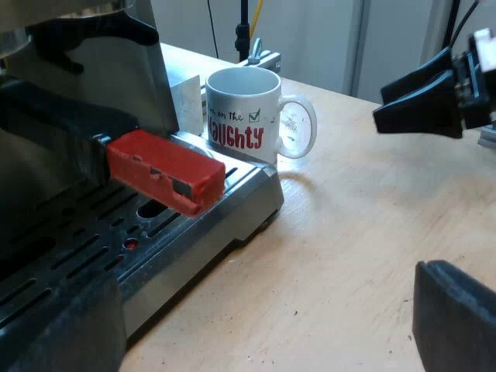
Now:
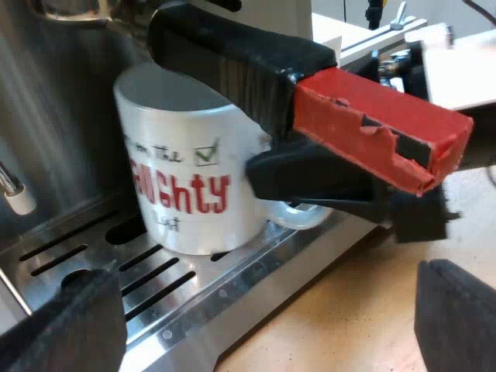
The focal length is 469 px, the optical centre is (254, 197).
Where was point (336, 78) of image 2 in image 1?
[137, 139]
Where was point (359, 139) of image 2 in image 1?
[151, 182]
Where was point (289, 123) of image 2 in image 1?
[107, 174]
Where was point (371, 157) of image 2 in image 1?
[161, 195]
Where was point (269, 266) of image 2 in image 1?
[135, 285]
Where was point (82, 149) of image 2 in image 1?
out of view
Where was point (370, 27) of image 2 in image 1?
[240, 57]
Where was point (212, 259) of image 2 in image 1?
hidden
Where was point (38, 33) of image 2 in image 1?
out of view
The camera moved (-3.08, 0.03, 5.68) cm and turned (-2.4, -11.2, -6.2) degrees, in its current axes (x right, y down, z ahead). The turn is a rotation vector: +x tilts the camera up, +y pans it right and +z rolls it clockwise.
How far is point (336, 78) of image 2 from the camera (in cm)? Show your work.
In image 1: (137, 139)
Lens distortion: small
Corrected for the turn = (137, 139) rotated by (2.4, 11.2, 6.2) degrees = (238, 114)
Parallax in x = 238 - 336 = -98 px
Pixels from centre = 238 - 254 = -16 px
Depth = (focal length · move right - pixels from centre · move ahead) / parallax = (469 · (-3.08) - (-16) · 5.68) / (-98) = (-1444.52 - (-90.88)) / (-98) = -1353.64 / (-98) = 13.8 cm
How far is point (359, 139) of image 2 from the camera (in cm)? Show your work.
In image 1: (151, 182)
Lens distortion: small
Corrected for the turn = (151, 182) rotated by (2.4, 11.2, 6.2) degrees = (247, 157)
Parallax in x = 247 - 359 = -112 px
Pixels from centre = 247 - 254 = -7 px
Depth = (focal length · move right - pixels from centre · move ahead) / parallax = (469 · (-3.08) - (-7) · 5.68) / (-112) = (-1444.52 - (-39.76)) / (-112) = -1404.76 / (-112) = 12.5 cm
